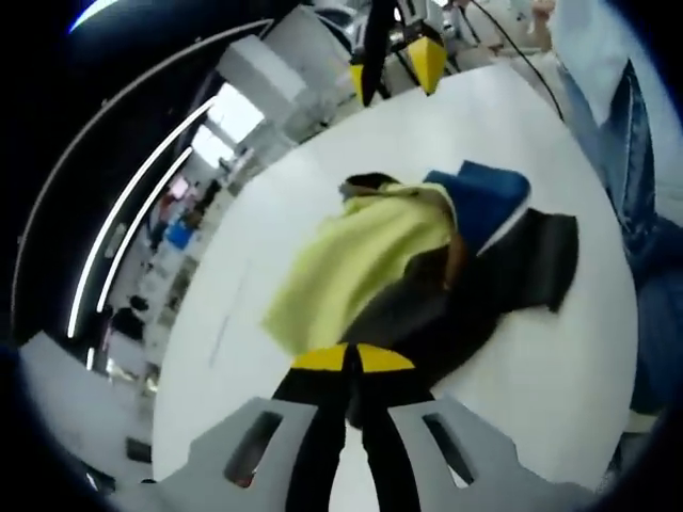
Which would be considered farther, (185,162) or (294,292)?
(185,162)

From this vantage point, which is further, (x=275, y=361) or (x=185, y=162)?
(x=185, y=162)

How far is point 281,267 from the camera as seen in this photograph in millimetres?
355

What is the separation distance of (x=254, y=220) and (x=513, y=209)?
0.599 m

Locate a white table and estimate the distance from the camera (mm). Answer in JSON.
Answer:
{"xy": [278, 203], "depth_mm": 535}

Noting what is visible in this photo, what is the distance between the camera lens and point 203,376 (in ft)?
1.139

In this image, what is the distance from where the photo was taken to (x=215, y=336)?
391 millimetres

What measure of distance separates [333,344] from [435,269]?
0.093 metres

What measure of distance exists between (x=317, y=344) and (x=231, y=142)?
6.168 meters

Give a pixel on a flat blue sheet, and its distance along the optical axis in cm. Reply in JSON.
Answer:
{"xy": [486, 197], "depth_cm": 18.0}

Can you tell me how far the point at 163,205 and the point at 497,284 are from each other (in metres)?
6.002

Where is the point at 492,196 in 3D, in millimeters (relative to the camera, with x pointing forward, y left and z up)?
(176, -131, 49)

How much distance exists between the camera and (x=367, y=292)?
0.500 ft

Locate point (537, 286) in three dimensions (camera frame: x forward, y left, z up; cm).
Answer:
(11.7, -13.0, -2.5)

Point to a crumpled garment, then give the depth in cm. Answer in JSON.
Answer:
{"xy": [364, 252], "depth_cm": 15.5}

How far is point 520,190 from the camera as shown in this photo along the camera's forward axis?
0.160 meters

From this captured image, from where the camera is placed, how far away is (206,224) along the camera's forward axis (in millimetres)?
1930

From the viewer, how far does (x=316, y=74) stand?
11.558 feet

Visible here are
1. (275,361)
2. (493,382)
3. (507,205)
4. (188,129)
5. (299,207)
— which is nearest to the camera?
(493,382)

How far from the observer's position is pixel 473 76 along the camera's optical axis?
33.4 centimetres
